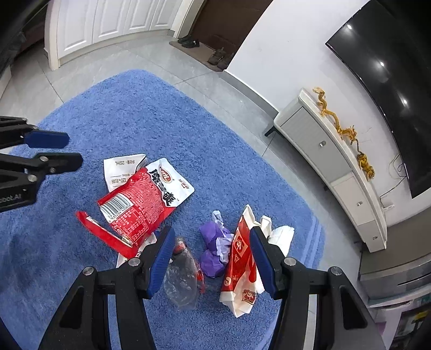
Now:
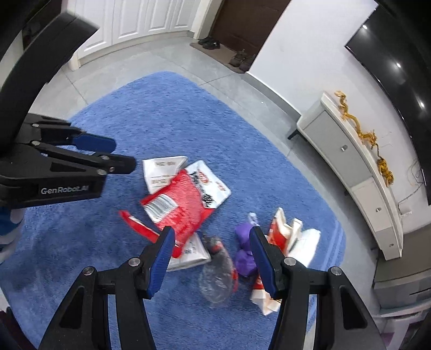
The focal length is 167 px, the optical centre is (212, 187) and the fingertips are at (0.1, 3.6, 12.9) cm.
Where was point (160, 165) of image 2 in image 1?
[121, 164]
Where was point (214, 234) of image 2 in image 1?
[177, 234]
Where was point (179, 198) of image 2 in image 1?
[135, 197]
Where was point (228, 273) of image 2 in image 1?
[192, 274]
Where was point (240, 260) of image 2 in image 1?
[206, 261]
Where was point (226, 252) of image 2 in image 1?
[188, 252]
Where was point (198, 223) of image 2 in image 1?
[155, 222]
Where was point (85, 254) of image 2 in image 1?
[55, 256]
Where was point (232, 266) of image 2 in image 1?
[196, 267]
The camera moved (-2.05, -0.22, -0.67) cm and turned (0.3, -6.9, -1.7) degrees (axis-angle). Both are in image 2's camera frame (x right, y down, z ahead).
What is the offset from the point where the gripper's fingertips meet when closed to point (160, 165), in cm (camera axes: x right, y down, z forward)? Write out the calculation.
In image 1: (121, 164)
Lens distortion: too large to triangulate
Depth by eye ≈ 16.7 cm
Right of the camera ≈ -5.4 cm
Down from the camera ≈ -2.4 cm
From the fingertips = (right, down, depth) - fingertips = (-5.4, -2.4, 16.7) - (0.1, 3.6, 12.9) = (-5.5, -6.0, 3.8) cm
Between the fingers? no
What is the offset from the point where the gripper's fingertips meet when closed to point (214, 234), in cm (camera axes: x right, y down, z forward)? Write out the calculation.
In image 1: (177, 234)
Lens distortion: too large to triangulate
Depth by eye ≈ 18.6 cm
Right of the camera = (x - centre x) · depth / focal length = (214 - 212) · 18.6 / 167 = 0.2 cm
Down from the camera = (y - centre y) · depth / focal length = (234 - 187) · 18.6 / 167 = 5.2 cm
From the fingertips = (right, down, depth) - fingertips = (0.2, 5.2, 18.6) - (0.1, 3.6, 12.9) = (0.1, 1.6, 5.7) cm
Between the fingers? no
